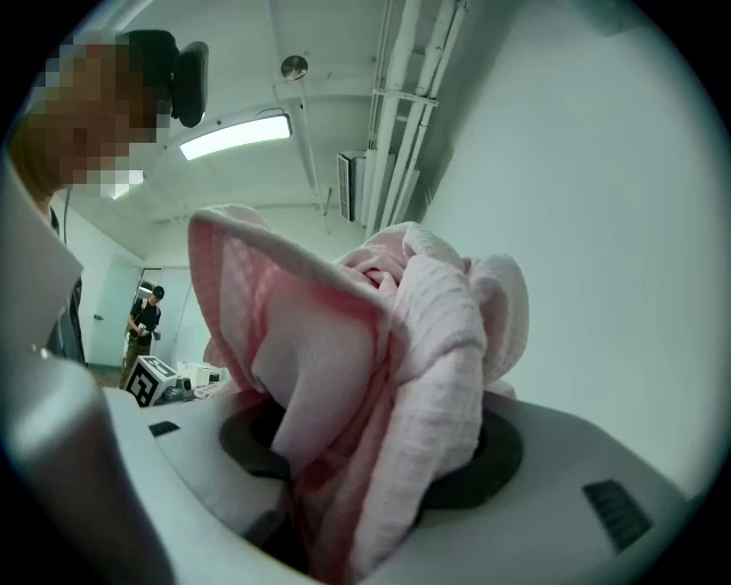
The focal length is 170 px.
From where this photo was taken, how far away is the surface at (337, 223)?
Estimated at 279 centimetres.
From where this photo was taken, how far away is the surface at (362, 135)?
Estimated at 157 centimetres.
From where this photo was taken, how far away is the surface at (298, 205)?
Estimated at 268 centimetres.
